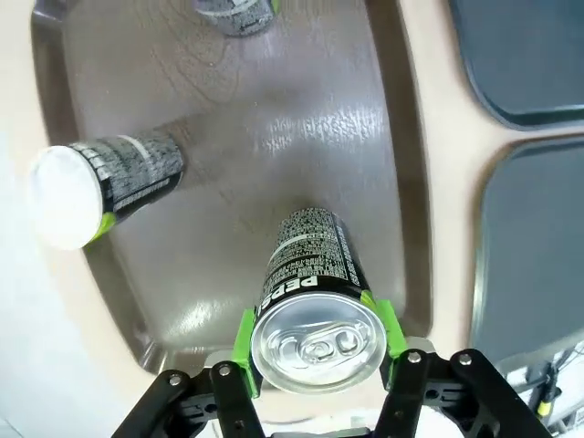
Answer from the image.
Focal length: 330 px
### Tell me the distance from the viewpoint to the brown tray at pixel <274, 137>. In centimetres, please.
around 23.5 cm

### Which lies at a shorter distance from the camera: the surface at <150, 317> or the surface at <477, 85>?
the surface at <477, 85>

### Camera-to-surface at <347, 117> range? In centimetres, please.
around 22.8 cm

